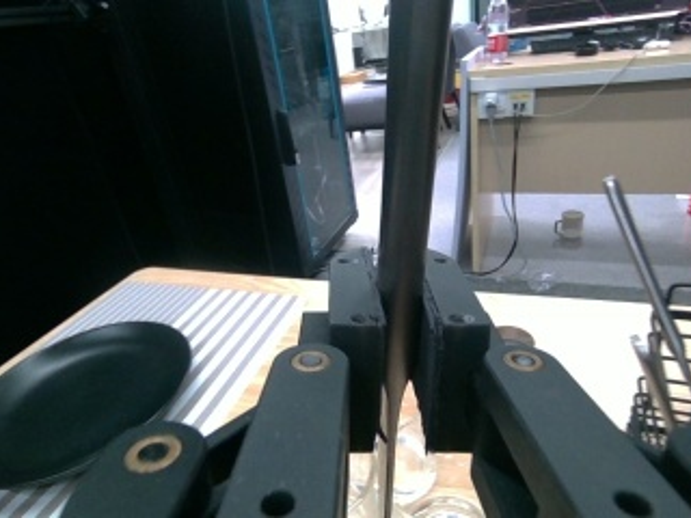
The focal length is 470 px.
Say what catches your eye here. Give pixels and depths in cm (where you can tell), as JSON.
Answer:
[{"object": "wall socket", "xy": [504, 104], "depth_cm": 146.6}, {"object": "dark glass-fronted cabinet", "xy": [299, 119]}, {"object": "long desk", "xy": [640, 106], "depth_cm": 134.5}]

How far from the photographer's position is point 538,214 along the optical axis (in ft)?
7.10

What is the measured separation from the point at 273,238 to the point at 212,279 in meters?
0.99

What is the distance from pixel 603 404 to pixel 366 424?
1.217 ft

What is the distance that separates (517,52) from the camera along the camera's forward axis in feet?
5.59

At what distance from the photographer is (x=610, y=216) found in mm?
2050

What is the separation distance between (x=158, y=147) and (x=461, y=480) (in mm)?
1466

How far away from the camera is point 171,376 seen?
458mm

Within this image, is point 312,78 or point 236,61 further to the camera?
point 312,78

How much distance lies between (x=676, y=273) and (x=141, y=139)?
1.87 m

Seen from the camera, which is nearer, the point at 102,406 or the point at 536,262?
the point at 102,406

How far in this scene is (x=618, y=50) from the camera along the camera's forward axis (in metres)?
1.43

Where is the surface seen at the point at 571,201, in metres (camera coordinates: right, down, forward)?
(1.083, -0.274, 2.234)

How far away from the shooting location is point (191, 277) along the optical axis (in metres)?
0.68

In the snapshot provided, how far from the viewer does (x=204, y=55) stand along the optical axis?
4.456ft

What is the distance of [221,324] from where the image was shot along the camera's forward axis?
558 mm

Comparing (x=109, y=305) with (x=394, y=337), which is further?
(x=109, y=305)

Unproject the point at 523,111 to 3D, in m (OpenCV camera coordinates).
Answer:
(0.557, -0.462, 1.456)
